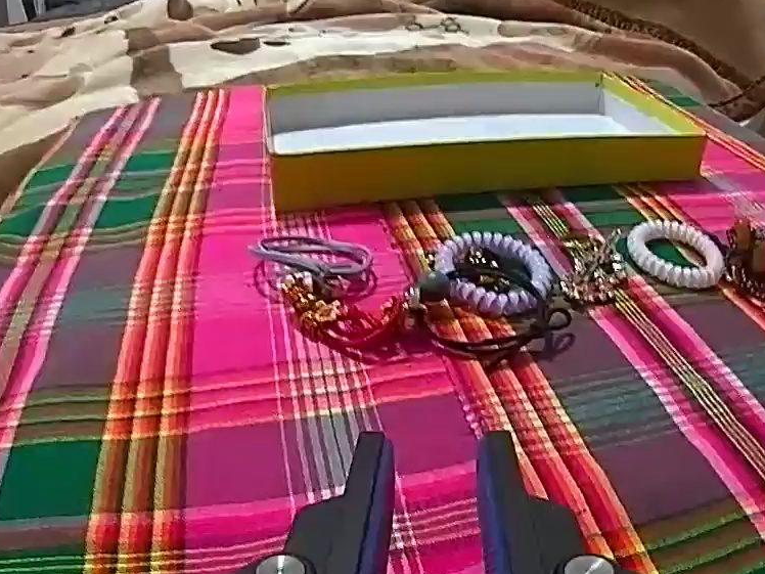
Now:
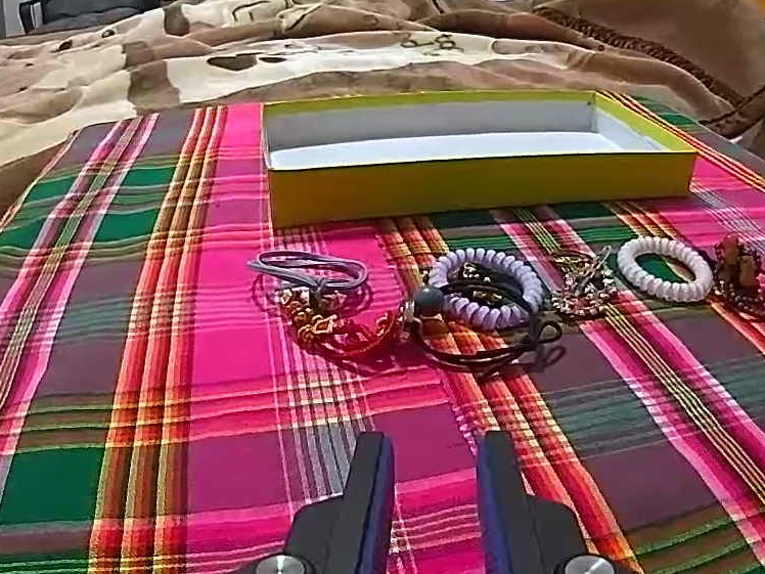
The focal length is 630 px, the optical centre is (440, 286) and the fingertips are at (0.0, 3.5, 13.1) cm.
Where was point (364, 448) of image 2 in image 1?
[364, 449]
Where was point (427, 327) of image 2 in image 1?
[433, 313]
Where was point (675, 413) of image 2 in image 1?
[686, 402]
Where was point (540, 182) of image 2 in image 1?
[548, 165]
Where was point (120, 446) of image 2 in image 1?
[118, 438]
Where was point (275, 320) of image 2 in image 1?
[277, 307]
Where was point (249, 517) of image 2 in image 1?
[250, 511]
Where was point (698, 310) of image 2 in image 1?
[708, 296]
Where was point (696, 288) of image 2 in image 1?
[707, 273]
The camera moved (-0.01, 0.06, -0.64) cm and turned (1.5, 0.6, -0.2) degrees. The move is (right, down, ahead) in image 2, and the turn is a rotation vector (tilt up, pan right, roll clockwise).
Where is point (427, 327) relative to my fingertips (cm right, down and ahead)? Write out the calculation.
Same point in image 1: (433, 313)
Lens distortion: small
Without the rotation = (433, 313) rotated by (-1.5, -0.6, 0.2) degrees = (426, 330)
Shift in y = 330 - 327 = 3 px, too small to triangulate
Depth ≈ 26.8 cm
Right of the camera = (x - centre x) × depth / focal length = (427 - 440) × 26.8 / 630 = -0.6 cm
Down from the camera = (y - centre y) × depth / focal length = (327 - 286) × 26.8 / 630 = 1.7 cm
Offset = (right, down, depth) - fingertips = (-0.6, 1.7, 26.8) - (0.0, 3.5, 13.1) = (-0.6, -1.8, 13.7) cm
Between the fingers? no
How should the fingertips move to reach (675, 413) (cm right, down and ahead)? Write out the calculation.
Same point in image 1: (686, 402)
Lens distortion: too large to triangulate
Depth ≈ 22.3 cm
Right of the camera ≈ 8.9 cm
Down from the camera ≈ 4.8 cm
Offset = (right, down, depth) - fingertips = (8.9, 4.8, 22.3) - (0.0, 3.5, 13.1) = (8.9, 1.3, 9.2) cm
Between the fingers? no
